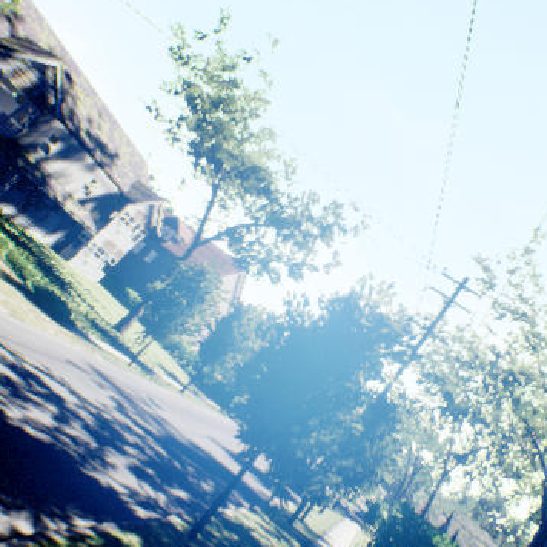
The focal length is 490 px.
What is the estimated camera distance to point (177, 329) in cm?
2520

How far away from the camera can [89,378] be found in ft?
55.8

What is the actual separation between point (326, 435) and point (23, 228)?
34098 mm

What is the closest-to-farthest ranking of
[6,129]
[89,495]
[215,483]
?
1. [89,495]
2. [215,483]
3. [6,129]

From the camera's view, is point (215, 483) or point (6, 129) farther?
point (6, 129)

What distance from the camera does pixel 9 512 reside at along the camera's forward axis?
6767 mm

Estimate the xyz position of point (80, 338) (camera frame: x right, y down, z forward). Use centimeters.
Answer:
(-792, 281, 2264)

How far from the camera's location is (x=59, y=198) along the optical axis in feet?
122

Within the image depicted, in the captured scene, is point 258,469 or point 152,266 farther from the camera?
point 152,266

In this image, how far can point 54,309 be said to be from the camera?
23.4 meters

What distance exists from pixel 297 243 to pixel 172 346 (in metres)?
16.3

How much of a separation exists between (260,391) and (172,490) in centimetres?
460

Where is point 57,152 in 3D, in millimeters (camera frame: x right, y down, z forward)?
(-14201, -8169, 36517)

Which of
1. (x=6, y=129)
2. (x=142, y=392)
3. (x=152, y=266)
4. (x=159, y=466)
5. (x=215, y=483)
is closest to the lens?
(x=159, y=466)

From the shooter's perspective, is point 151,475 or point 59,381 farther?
point 59,381

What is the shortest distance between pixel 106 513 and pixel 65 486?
0.81 m

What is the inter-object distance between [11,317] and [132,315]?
54.6ft

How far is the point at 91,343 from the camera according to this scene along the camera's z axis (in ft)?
76.6

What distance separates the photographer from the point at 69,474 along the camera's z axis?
9.08 m

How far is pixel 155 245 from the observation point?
184 ft

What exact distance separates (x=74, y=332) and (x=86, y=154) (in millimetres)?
19696

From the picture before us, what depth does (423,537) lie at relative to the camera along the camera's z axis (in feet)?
60.2

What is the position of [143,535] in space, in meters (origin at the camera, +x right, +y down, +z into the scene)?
(-2.02, 4.29, 8.48)
